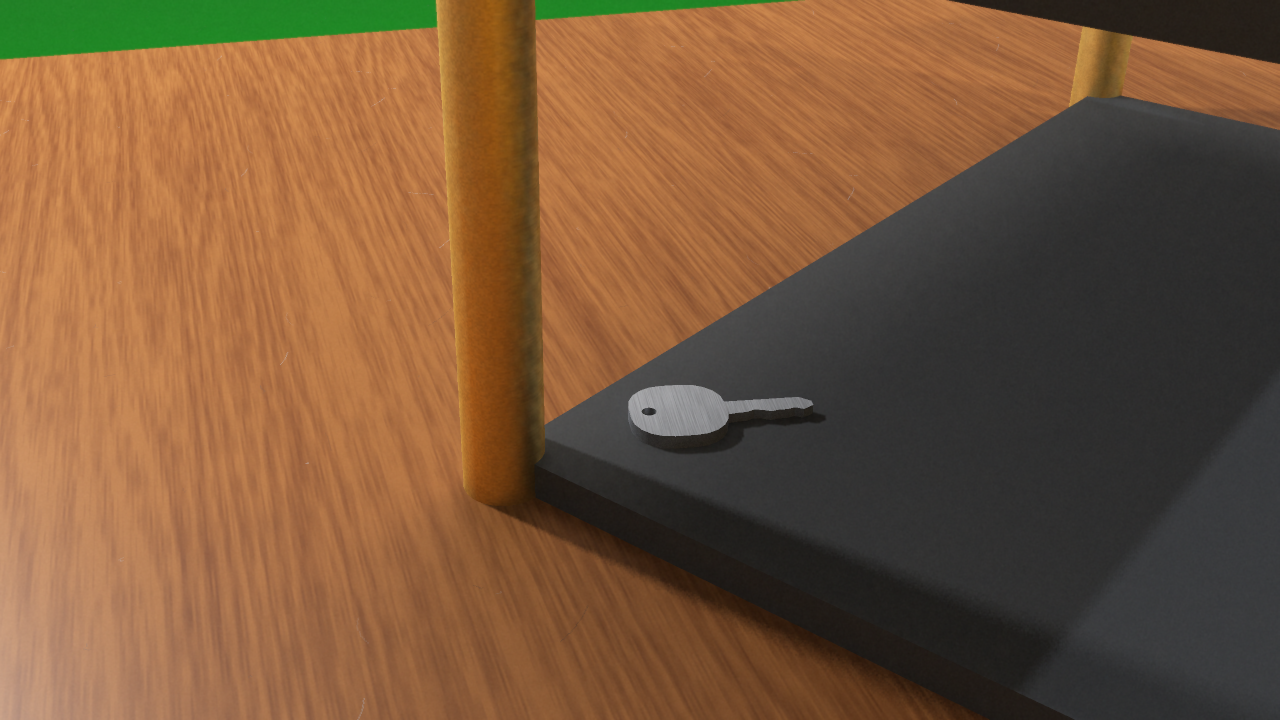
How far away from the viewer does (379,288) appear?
1.542 feet

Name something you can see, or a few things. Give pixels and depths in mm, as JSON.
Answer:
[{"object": "key", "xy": [699, 414], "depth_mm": 375}]

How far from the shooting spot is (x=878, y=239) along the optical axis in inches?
19.13

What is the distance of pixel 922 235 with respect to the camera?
1.606ft

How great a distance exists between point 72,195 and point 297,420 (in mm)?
202

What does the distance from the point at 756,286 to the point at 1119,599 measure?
19.2 centimetres

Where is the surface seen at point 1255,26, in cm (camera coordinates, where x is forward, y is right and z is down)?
(21.0, 9.2, -5.0)

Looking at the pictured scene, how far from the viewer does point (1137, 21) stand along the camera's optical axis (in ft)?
0.725

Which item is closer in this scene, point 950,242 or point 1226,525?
point 1226,525

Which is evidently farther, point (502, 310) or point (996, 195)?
point (996, 195)

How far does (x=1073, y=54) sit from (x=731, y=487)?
1.498 ft

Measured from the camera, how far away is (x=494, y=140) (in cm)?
31.3

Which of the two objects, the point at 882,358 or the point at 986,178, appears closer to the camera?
the point at 882,358

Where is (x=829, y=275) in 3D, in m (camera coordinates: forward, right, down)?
(0.460, 0.062, -0.028)

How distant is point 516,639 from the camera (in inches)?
12.42

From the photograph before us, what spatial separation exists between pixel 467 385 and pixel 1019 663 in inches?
5.70

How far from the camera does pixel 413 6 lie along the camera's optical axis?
427.1cm

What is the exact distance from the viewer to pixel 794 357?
411 millimetres
